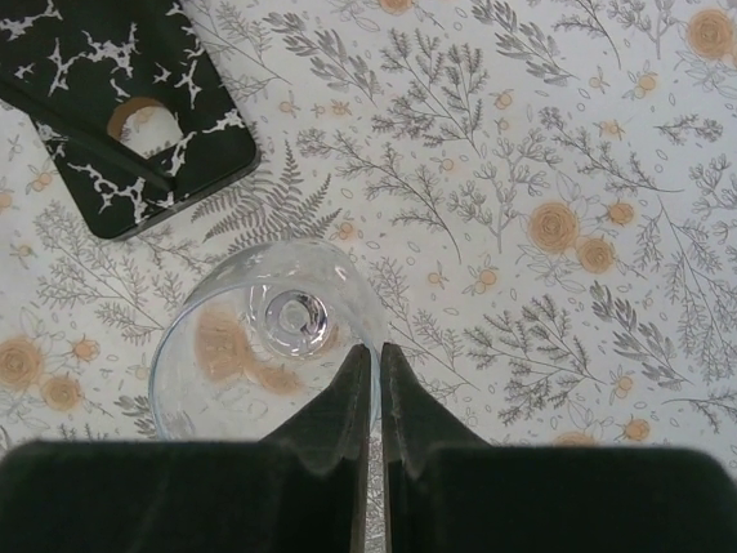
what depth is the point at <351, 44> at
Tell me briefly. Relative to the camera, the point at <351, 44> sits at a depth of 40.2 cm.
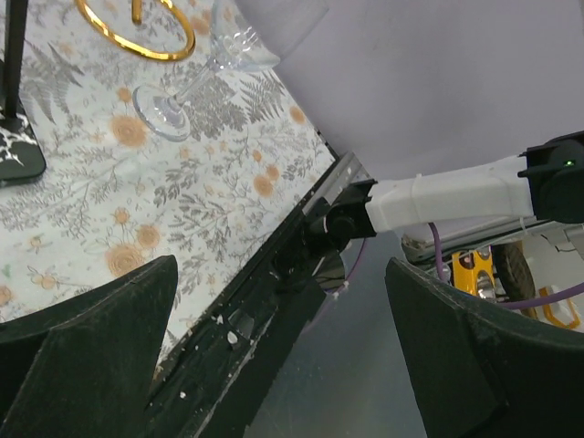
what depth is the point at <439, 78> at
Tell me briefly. Relative to the camera, the point at <439, 78> sits at a depth of 63.7 cm.
